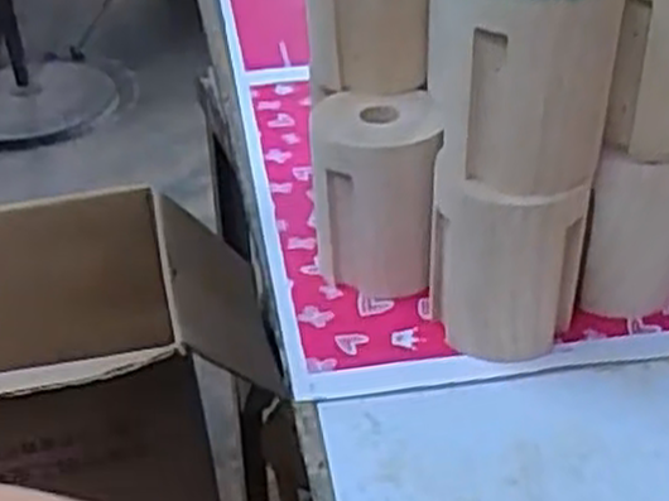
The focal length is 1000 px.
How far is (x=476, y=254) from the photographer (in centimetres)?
53.2

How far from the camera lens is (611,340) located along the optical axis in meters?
0.567

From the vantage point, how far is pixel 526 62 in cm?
47.4

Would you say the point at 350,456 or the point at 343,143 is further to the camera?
the point at 343,143

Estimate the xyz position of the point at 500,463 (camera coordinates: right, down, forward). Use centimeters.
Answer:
(8.1, 10.4, 48.5)

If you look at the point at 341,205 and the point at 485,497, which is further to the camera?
the point at 341,205

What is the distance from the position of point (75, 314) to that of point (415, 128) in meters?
0.552

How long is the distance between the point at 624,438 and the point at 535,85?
18.2 centimetres

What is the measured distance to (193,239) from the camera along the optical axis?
0.961 meters

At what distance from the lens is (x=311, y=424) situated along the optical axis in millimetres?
568

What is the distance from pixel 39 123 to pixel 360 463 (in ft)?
6.990

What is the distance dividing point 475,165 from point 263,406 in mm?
781

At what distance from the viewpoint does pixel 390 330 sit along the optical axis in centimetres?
57.8

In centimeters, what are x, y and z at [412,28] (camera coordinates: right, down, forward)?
(4.6, -13.0, 60.3)

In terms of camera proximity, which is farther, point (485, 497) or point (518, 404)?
point (518, 404)

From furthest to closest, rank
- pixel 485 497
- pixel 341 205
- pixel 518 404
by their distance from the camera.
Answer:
pixel 341 205 → pixel 518 404 → pixel 485 497

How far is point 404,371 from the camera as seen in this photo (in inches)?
21.57

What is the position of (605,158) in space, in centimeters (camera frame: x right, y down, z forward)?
(14.3, -4.8, 53.4)

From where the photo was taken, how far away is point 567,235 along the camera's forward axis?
528mm

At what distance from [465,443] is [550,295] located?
0.341 ft

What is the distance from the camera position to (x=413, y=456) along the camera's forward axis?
496 millimetres

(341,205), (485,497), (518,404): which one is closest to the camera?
(485,497)

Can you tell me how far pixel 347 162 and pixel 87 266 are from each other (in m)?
0.489
